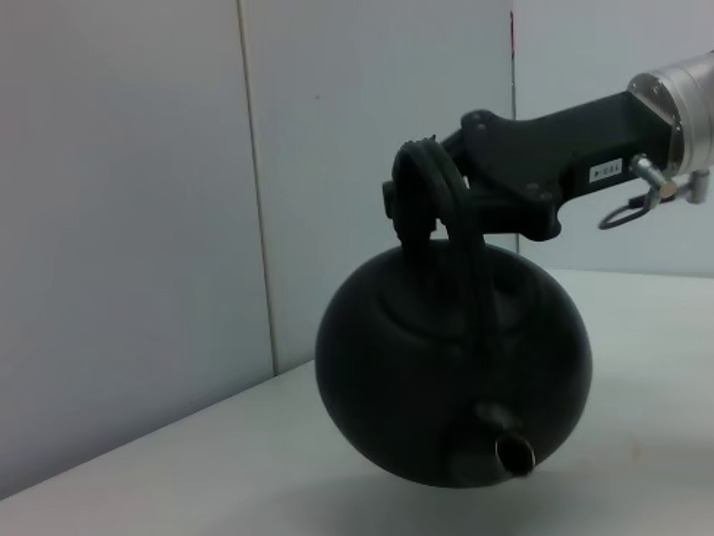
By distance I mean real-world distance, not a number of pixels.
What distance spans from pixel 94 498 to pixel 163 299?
0.15m

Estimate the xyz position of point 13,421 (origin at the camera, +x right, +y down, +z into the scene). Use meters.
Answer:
(-0.199, 0.089, 0.518)

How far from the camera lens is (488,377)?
0.36 m

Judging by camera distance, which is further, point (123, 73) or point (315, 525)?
point (123, 73)

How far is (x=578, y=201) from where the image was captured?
37.14 inches

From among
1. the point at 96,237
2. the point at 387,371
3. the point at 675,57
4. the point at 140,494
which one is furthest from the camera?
the point at 675,57

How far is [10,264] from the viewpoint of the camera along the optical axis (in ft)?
1.67

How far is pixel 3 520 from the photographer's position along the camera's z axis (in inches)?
18.92

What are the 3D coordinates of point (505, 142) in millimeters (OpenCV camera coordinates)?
(70, -59, 425)

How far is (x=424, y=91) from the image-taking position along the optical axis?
819mm

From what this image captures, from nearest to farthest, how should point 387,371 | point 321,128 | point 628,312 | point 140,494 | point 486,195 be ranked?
point 387,371 < point 486,195 < point 140,494 < point 321,128 < point 628,312

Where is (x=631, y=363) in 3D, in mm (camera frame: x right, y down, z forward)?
(198, 70, 649)

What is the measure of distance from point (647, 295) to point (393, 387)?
1.765ft

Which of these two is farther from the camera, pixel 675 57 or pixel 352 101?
pixel 675 57

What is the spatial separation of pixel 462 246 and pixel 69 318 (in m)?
0.29

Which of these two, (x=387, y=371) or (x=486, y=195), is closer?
(x=387, y=371)

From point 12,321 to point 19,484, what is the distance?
9.8 centimetres

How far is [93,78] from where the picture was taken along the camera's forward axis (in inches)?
21.34

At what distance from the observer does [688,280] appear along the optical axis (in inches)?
34.46

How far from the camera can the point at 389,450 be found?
1.226 feet

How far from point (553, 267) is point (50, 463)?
603 mm

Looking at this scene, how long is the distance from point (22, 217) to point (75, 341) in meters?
0.08

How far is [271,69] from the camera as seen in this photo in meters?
0.66
